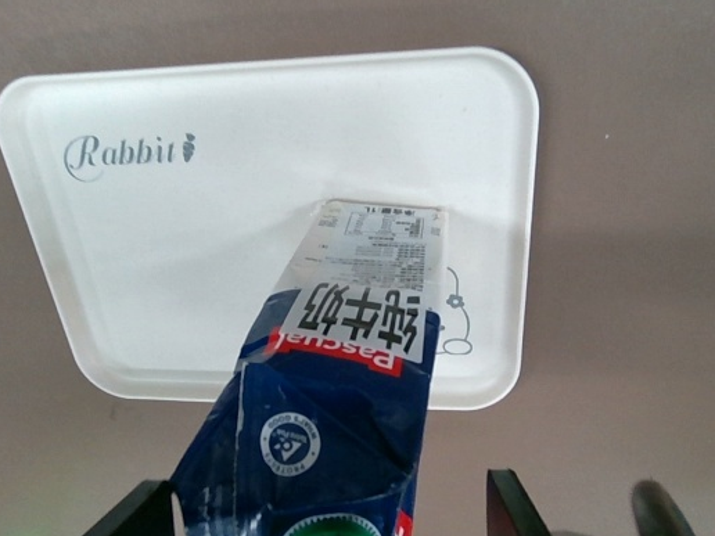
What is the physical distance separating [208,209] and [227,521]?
9.02 inches

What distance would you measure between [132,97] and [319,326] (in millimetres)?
212

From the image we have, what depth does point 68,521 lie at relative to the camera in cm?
47.9

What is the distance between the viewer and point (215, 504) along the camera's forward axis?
13.0 cm

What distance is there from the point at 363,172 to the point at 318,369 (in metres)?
0.18

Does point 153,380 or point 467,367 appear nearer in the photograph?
point 467,367

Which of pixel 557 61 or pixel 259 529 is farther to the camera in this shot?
pixel 557 61

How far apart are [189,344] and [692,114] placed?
33.1 centimetres

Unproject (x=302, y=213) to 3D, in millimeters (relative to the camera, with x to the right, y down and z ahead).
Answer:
(-32, -32, 319)

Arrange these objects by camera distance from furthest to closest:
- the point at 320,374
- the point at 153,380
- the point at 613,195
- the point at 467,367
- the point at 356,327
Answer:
the point at 153,380, the point at 467,367, the point at 613,195, the point at 356,327, the point at 320,374

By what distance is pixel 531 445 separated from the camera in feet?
1.21

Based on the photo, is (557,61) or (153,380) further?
(153,380)

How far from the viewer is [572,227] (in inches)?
11.89

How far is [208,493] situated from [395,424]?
1.96 inches

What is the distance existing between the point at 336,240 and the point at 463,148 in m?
0.09

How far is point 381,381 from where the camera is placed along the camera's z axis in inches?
5.79

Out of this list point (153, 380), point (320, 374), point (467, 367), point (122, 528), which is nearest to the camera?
point (122, 528)

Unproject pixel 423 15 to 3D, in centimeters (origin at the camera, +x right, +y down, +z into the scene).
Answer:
(3.3, -12.6, 26.9)

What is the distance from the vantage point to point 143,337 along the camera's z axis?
37.5 centimetres

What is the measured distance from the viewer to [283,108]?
11.63 inches

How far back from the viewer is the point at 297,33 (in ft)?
0.92

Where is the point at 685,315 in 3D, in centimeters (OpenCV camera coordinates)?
(19.5, 2.8, 31.4)

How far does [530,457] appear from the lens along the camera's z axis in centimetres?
37.3
